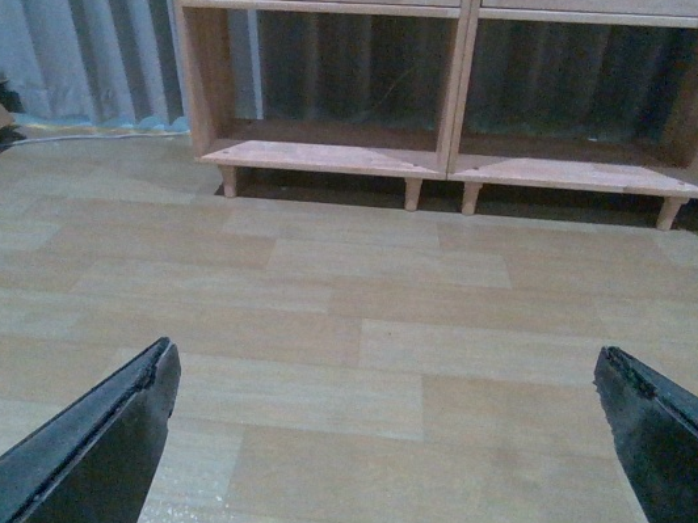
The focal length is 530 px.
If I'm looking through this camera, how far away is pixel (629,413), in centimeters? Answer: about 9.2 cm
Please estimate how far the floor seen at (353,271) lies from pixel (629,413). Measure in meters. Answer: about 0.939 m
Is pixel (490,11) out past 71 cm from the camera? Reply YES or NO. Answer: YES
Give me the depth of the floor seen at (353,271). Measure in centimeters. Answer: about 103.0 cm
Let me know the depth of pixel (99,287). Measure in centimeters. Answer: about 95.1 cm
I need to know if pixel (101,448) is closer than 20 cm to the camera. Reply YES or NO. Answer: YES
